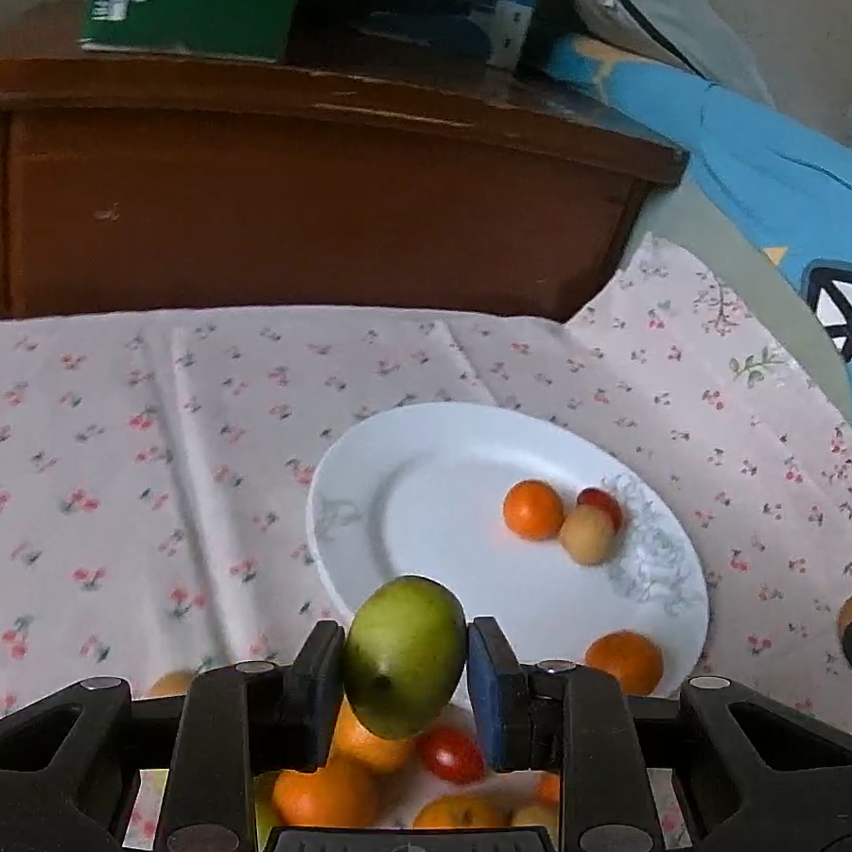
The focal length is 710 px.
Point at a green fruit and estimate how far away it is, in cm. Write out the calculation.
Position in the image: (408, 638)
Opposite edges: (369, 730), (436, 583)
Span in the image = sqrt((436 - 369)**2 + (730 - 583)**2) = 162 px
Physical span ~ 3.4 cm
Distance = focal length * physical span / span in the image = 710 * 3.4 / 162 = 14.9 cm
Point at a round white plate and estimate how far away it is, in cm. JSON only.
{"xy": [408, 493], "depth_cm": 35.1}
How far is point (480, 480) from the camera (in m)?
0.37
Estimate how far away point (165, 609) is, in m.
0.27
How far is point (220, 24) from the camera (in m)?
0.31
